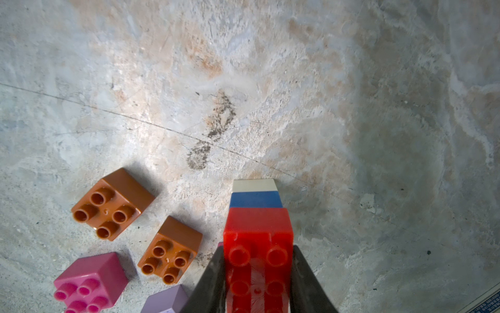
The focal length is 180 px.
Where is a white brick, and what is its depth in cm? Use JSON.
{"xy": [254, 184], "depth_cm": 12.5}
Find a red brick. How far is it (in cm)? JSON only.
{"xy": [258, 238], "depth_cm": 7.6}
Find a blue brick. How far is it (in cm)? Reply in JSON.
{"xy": [255, 200], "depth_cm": 10.4}
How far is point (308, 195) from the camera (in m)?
0.143
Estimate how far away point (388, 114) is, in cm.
13.1
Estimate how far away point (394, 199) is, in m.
0.151
